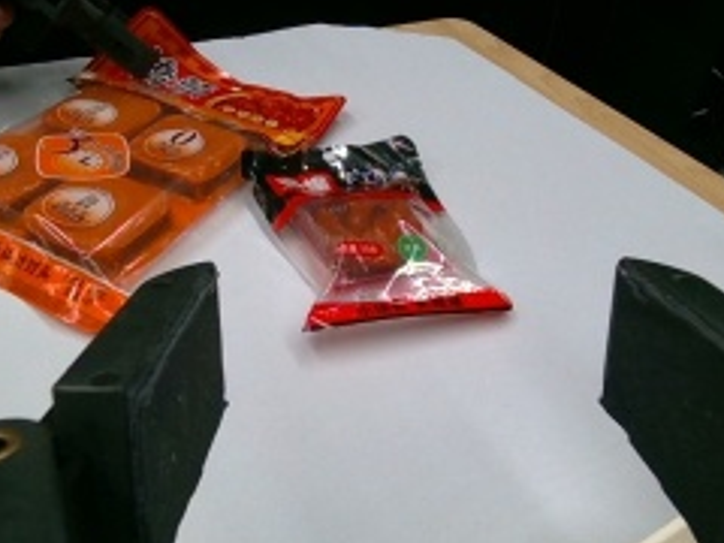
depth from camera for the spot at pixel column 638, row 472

Approximately 0.278 m.

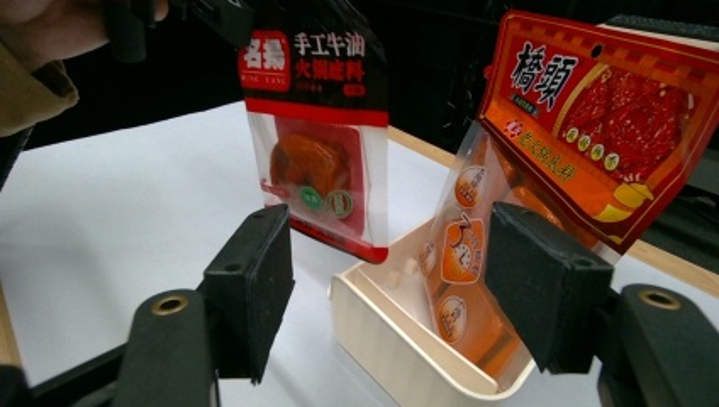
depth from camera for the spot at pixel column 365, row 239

Approximately 0.220 m.

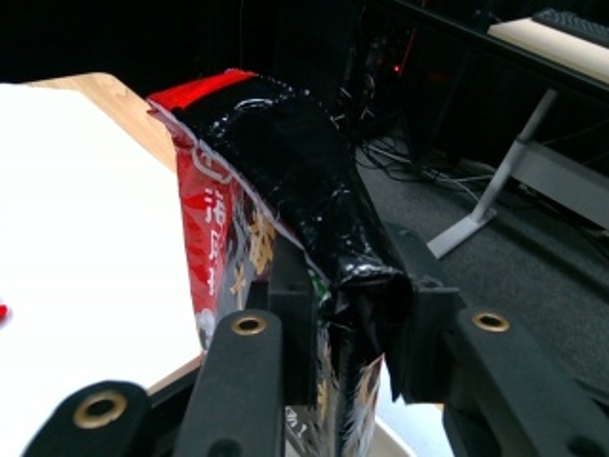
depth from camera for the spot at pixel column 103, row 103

Approximately 0.548 m.

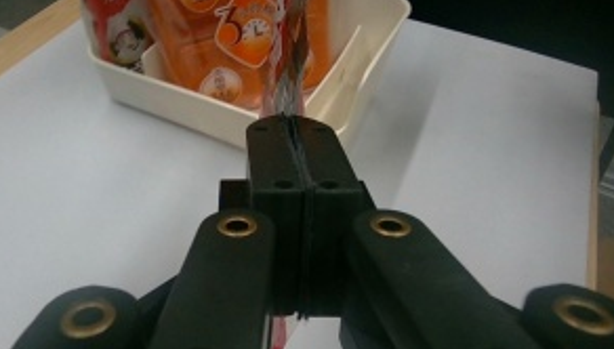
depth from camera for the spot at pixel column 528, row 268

Approximately 0.327 m.

